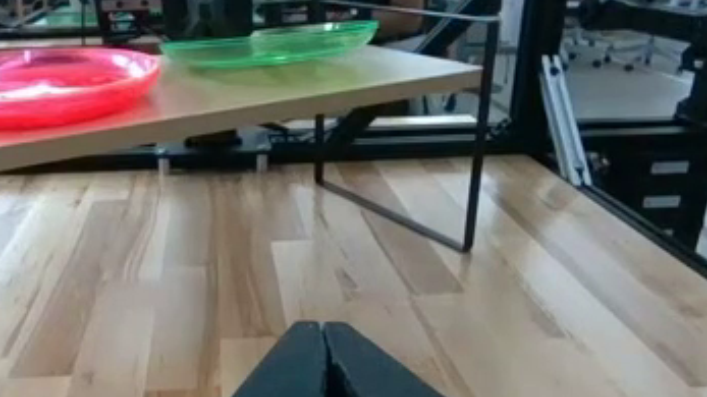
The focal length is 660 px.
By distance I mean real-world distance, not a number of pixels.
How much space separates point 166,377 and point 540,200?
418mm

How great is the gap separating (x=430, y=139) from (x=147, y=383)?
0.488 metres

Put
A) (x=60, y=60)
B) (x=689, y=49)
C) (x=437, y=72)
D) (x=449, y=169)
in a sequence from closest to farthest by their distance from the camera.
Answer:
(x=60, y=60) < (x=437, y=72) < (x=449, y=169) < (x=689, y=49)

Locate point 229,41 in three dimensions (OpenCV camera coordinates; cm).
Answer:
(-9.2, -11.5, 48.1)

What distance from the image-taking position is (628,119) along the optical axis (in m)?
0.876

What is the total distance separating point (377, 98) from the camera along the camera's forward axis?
1.441ft

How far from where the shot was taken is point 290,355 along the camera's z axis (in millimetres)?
88

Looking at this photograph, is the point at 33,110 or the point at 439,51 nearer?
the point at 33,110

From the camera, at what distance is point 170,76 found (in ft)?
1.409

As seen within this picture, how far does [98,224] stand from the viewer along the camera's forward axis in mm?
573

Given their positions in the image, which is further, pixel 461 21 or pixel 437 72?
pixel 461 21

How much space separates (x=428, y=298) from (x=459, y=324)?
3.9 cm

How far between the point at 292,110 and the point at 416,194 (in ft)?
0.930

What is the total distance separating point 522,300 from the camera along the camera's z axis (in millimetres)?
480

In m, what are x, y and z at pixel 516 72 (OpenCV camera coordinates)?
(0.177, -0.139, 0.770)

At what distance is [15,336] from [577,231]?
0.458 m

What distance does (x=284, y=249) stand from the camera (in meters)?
0.538

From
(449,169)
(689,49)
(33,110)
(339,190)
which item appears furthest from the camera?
(689,49)

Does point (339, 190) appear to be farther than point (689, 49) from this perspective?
No

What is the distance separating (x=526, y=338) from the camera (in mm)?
432

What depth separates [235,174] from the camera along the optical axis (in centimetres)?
70.5

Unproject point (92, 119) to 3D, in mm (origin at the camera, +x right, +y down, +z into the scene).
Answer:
(-139, -43, 339)

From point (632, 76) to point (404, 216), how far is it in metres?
4.824
